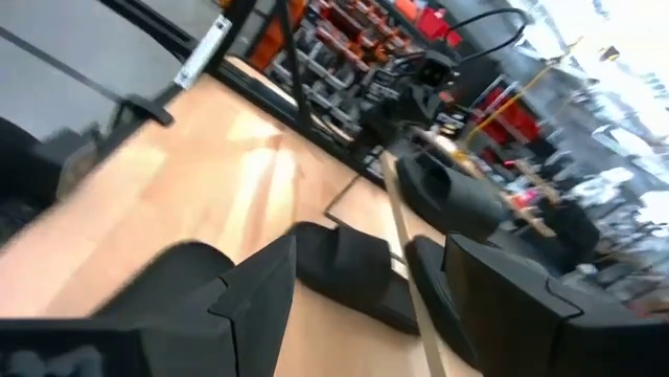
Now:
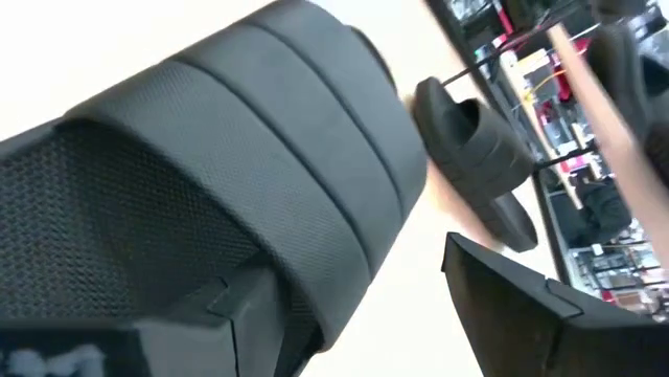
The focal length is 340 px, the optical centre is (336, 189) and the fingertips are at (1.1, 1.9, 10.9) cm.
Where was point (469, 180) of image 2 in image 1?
[349, 293]
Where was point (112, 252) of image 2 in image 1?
out of view
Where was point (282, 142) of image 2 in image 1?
out of view
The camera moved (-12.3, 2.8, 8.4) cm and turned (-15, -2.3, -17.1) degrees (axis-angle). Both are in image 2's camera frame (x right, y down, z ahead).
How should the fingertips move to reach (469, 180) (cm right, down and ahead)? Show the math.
In image 1: (349, 293)
Lens distortion: small
Without the rotation = (349, 293) rotated by (15, 2.3, 17.1) degrees = (345, 203)
Shift in x = 345 - 469 = -124 px
Pixels from centre = 345 - 336 = 9 px
Depth = (focal length * move right - pixels from centre * move ahead) / shift = (340 * (-12.3) - 9 * 8.4) / (-124) = (-4182 - 75.6) / (-124) = -4257.6 / (-124) = 34.3 cm
Right of the camera = (x - centre x) * depth / focal length = (469 - 336) * 34.3 / 340 = 13.4 cm
Down from the camera = (y - centre y) * depth / focal length = (180 - 189) * 34.3 / 340 = -0.9 cm
Offset = (right, down, depth) - fingertips = (13.4, -0.9, 34.3) - (1.1, 1.9, 10.9) = (12.3, -2.8, 23.4) cm
Between the fingers? no
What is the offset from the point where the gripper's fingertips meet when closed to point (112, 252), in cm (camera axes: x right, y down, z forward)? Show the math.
In image 1: out of view, so can't triangulate
Depth by eye ≈ 9.8 cm
Right of the camera = (x - centre x) * depth / focal length = (112 - 336) * 9.8 / 340 = -6.5 cm
Down from the camera = (y - centre y) * depth / focal length = (252 - 189) * 9.8 / 340 = 1.8 cm
Offset = (right, down, depth) - fingertips = (-6.5, 1.8, 9.8) - (1.1, 1.9, 10.9) = (-7.6, -0.1, -1.1) cm
Between the fingers? no
